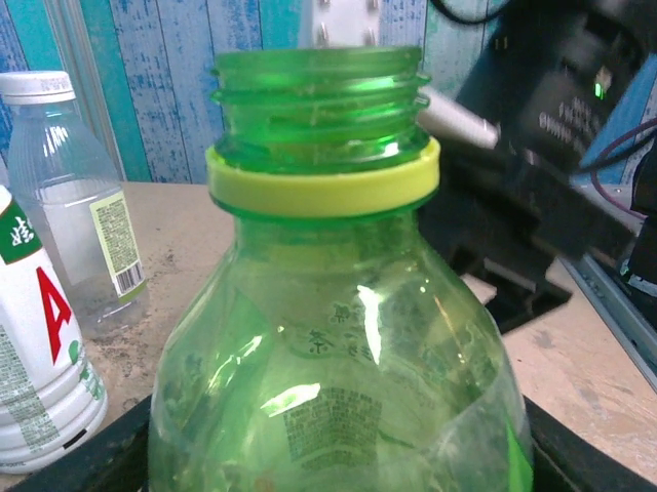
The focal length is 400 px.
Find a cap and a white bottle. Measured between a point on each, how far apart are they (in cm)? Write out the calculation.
Cap: at (22, 87), depth ≈ 24.5 cm
White bottle: at (53, 395), depth ≈ 21.4 cm
Gap in the image plane ≈ 18.4 cm
Depth gap = 24.5 − 21.4 = 3.1 cm
Distance = √(gap in the image plane² + depth gap²) = √(18.4² + 3.1²) = 18.7 cm
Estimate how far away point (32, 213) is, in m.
0.275
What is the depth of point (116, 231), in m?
0.304
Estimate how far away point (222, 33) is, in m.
0.614
